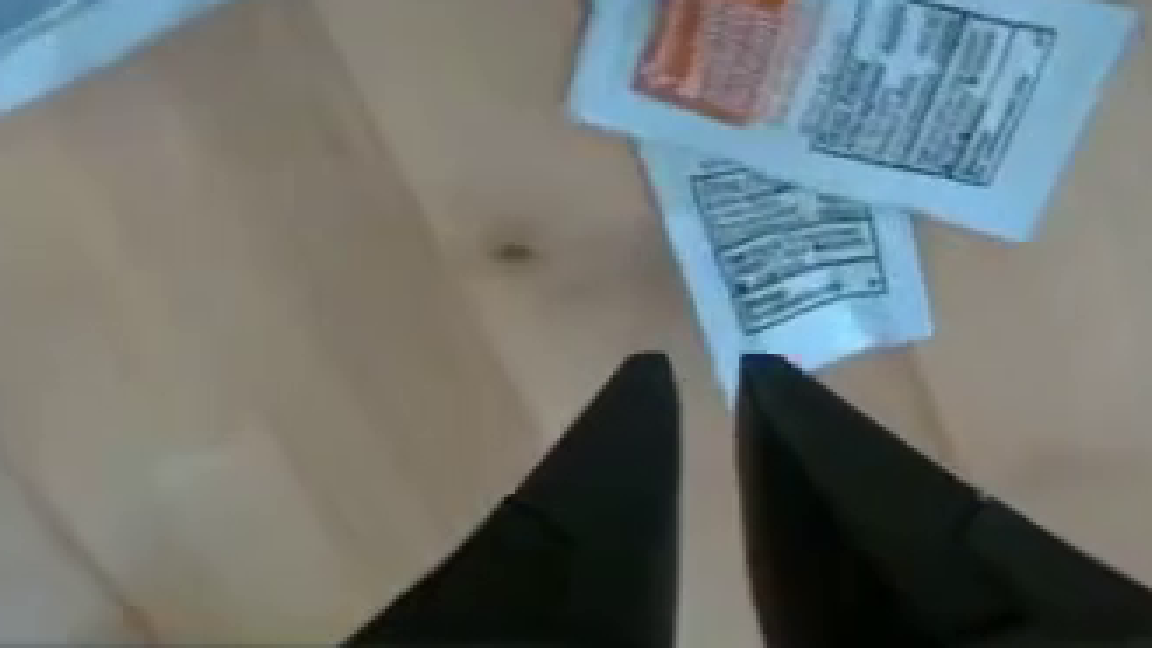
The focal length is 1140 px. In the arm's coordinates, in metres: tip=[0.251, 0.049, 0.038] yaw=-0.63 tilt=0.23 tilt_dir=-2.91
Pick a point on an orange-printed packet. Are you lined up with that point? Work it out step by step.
Orange-printed packet: pixel (863, 71)
Going straight down, the gripper lands at: (754, 191)
Gap right in the picture ≈ 0.013 m
Gap up in the picture ≈ 0.018 m
Picture right, in the arm's axes = (cos(yaw), sin(yaw)) = (cos(-0.63), sin(-0.63)) = (0.808, -0.589)
Picture up, in the arm's axes = (-sin(yaw), cos(yaw)) = (0.589, 0.808)
Move = gap right · picture right + gap up · picture up = 0.013 · (0.808, -0.589) + 0.018 · (0.589, 0.808) = (0.021, 0.007) m
New position = tip + move = (0.251, 0.049) + (0.021, 0.007) = (0.272, 0.056) m
Length of the move = √(0.021² + 0.007²) = 0.022 m
Lined up (within 0.02 m)? 0.022 ≥ 0.02, so no
